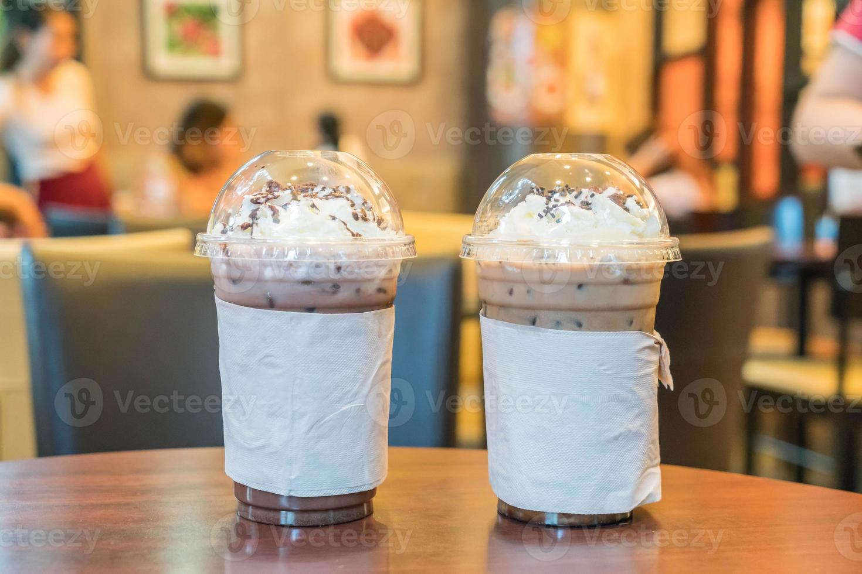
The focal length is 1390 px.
the iced chocolate drink located at (307, 270) length estimate (mm): 168
width of the iced chocolate drink located at (307, 270) (mm): 83
the second white paper cup sleeve located at (305, 399) width (mm): 76
